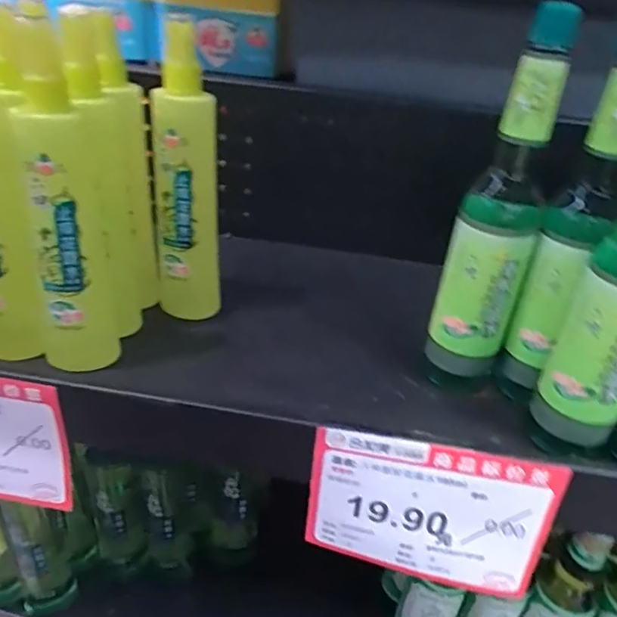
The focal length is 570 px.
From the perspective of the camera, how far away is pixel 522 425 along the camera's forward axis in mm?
390

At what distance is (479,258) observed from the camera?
35.3cm

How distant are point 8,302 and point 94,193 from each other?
0.298 feet

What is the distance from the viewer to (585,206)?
34.1 centimetres

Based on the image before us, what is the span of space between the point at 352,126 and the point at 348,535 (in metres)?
0.350

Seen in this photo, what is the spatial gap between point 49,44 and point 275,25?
323 mm

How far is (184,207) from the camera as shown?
1.317 ft

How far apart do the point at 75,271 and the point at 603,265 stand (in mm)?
307

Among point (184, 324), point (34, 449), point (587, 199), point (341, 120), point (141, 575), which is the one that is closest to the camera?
point (587, 199)

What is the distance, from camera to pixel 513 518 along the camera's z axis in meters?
0.337

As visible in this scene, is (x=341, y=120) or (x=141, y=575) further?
(x=141, y=575)

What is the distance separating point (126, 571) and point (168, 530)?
114 millimetres

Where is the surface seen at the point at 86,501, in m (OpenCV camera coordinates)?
(-0.217, 0.189, 0.555)

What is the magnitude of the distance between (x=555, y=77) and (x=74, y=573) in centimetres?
61.2

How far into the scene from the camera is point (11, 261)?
353 mm

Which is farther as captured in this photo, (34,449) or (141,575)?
(141,575)

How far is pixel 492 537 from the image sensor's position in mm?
345

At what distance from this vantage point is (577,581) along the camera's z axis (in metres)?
0.450

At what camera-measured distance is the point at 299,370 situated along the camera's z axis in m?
0.411

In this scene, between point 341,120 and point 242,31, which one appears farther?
point 242,31

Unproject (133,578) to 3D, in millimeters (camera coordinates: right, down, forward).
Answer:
(-181, 279, 588)

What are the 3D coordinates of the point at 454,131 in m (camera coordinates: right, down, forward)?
(0.132, -0.160, 0.513)

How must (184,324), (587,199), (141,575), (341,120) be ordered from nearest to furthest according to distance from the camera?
(587,199)
(184,324)
(341,120)
(141,575)
